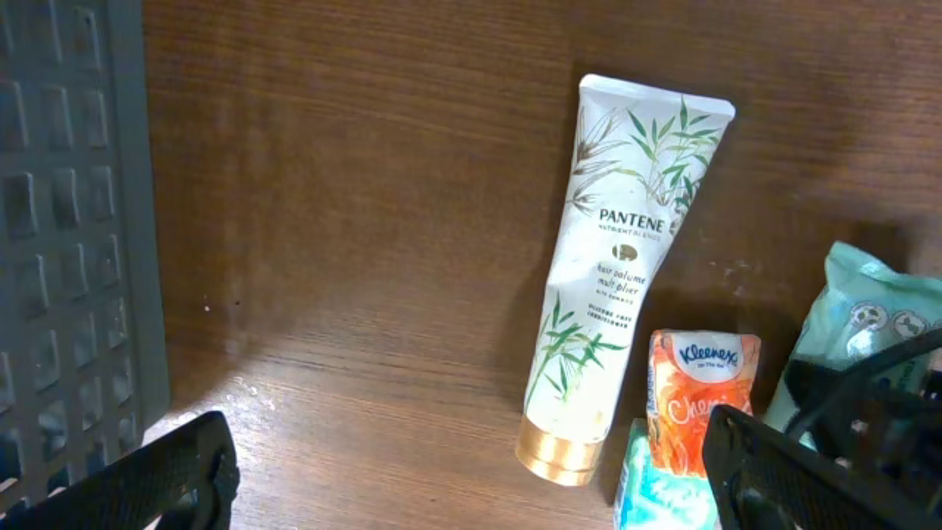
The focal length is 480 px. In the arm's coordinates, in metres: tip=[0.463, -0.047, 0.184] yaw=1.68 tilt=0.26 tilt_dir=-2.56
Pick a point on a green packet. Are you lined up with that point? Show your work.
Green packet: at (877, 304)
Going straight down, the gripper lands at: (510, 253)
Gap right in the image ≈ 0.172 m
Gap up in the image ≈ -0.008 m
Image right, in the arm's axes = (cos(yaw), sin(yaw)) = (cos(1.68), sin(1.68)) = (-0.109, 0.994)
Image up, in the arm's axes = (-sin(yaw), cos(yaw)) = (-0.994, -0.109)
Move = gap right * image right + gap up * image up = 0.172 * (-0.109, 0.994) + (-0.008) * (-0.994, -0.109) = (-0.011, 0.172) m
Goal = tip + move = (0.463, -0.047) + (-0.011, 0.172) = (0.452, 0.125) m
Length of the move = sqrt((-0.011)^2 + 0.172^2) = 0.172 m
Lined up (within 0.02 m)? 0.172 >= 0.02, so no
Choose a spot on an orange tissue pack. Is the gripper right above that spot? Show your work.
Orange tissue pack: at (701, 361)
Going straight down, the gripper lands at: (510, 253)
Gap right in the image ≈ 0.102 m
Gap up in the image ≈ -0.047 m
Image right, in the arm's axes = (cos(yaw), sin(yaw)) = (cos(1.68), sin(1.68)) = (-0.109, 0.994)
Image up, in the arm's axes = (-sin(yaw), cos(yaw)) = (-0.994, -0.109)
Move = gap right * image right + gap up * image up = 0.102 * (-0.109, 0.994) + (-0.047) * (-0.994, -0.109) = (0.036, 0.107) m
Goal = tip + move = (0.463, -0.047) + (0.036, 0.107) = (0.499, 0.060) m
Length of the move = sqrt(0.036^2 + 0.107^2) = 0.113 m
Lined up (within 0.02 m)? 0.113 >= 0.02, so no
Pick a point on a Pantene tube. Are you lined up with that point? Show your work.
Pantene tube: at (649, 133)
Going straight down, the gripper lands at: (510, 253)
Gap right in the image ≈ 0.067 m
Gap up in the image ≈ 0.068 m
Image right, in the arm's axes = (cos(yaw), sin(yaw)) = (cos(1.68), sin(1.68)) = (-0.109, 0.994)
Image up, in the arm's axes = (-sin(yaw), cos(yaw)) = (-0.994, -0.109)
Move = gap right * image right + gap up * image up = 0.067 * (-0.109, 0.994) + 0.068 * (-0.994, -0.109) = (-0.075, 0.059) m
Goal = tip + move = (0.463, -0.047) + (-0.075, 0.059) = (0.388, 0.012) m
Length of the move = sqrt((-0.075)^2 + 0.059^2) = 0.095 m
Lined up (within 0.02 m)? 0.095 >= 0.02, so no
